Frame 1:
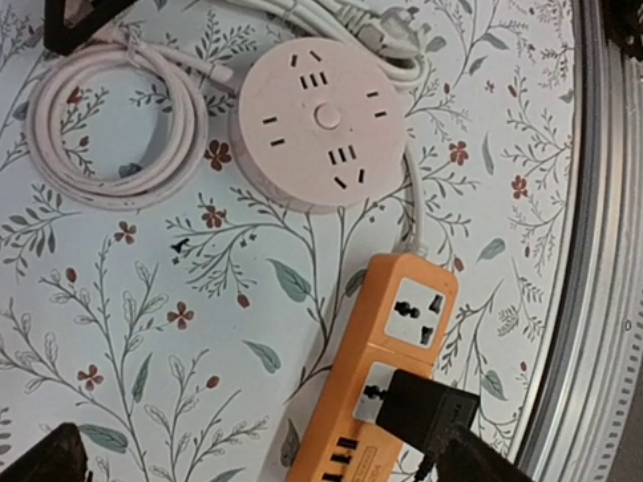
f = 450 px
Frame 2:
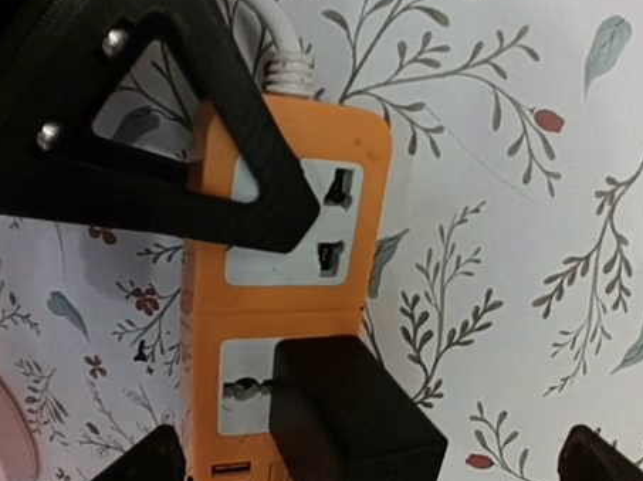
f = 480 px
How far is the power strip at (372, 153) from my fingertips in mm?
75
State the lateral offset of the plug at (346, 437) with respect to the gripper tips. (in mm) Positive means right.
-5
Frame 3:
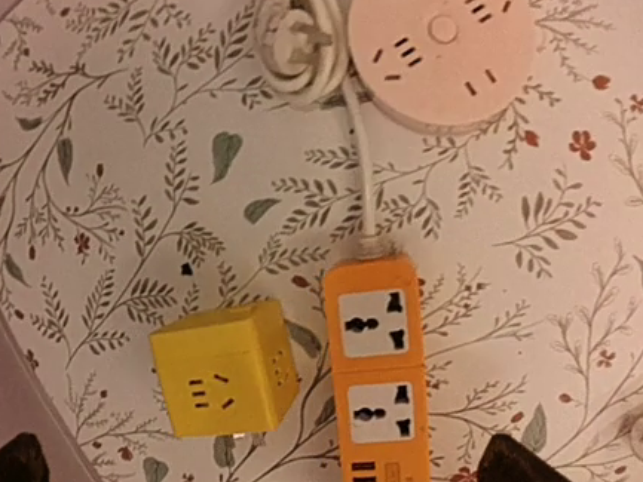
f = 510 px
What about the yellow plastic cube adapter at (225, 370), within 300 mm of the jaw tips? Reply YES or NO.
YES
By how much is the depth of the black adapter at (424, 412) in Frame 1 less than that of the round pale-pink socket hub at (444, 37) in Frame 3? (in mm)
39
